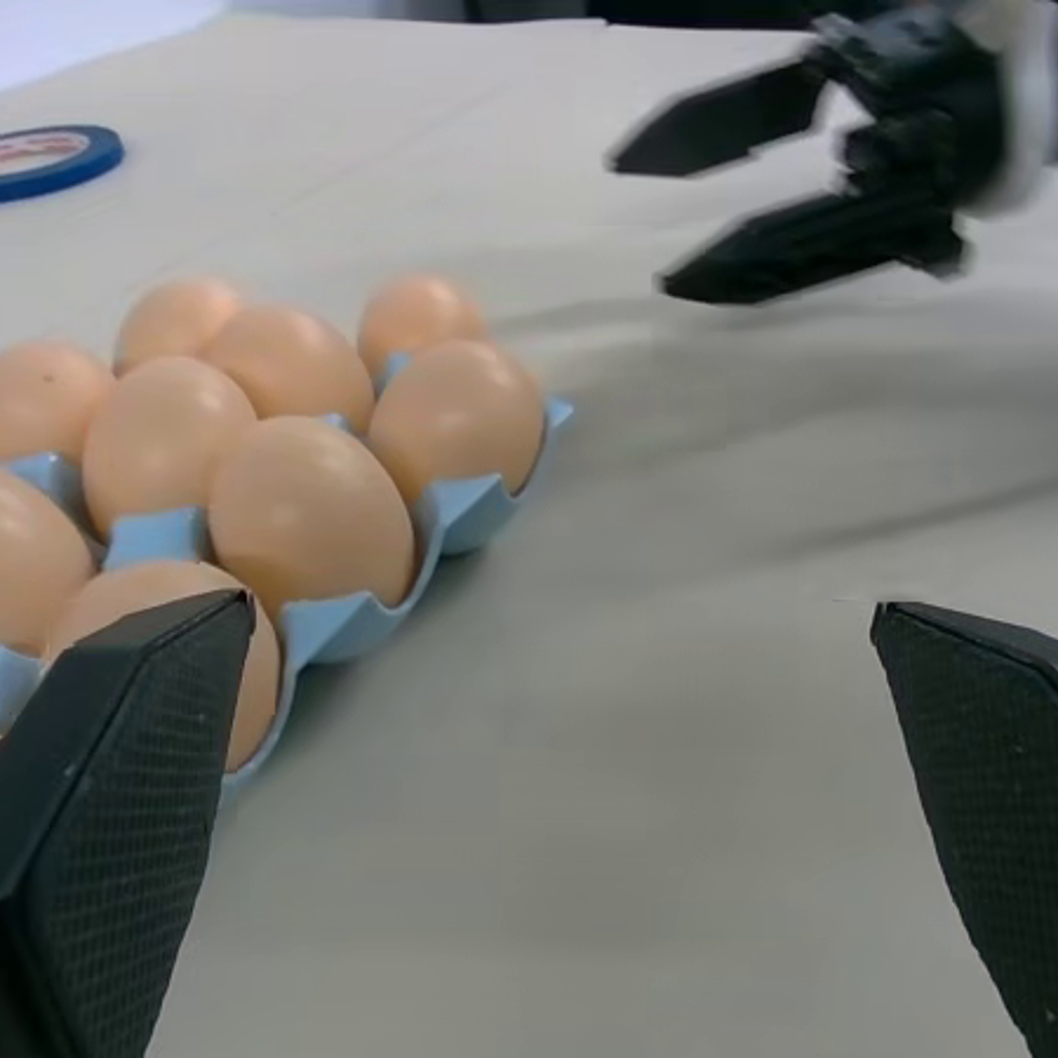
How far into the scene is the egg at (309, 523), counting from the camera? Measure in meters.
That's 0.183 m.

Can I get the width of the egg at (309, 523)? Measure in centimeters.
4.0 cm

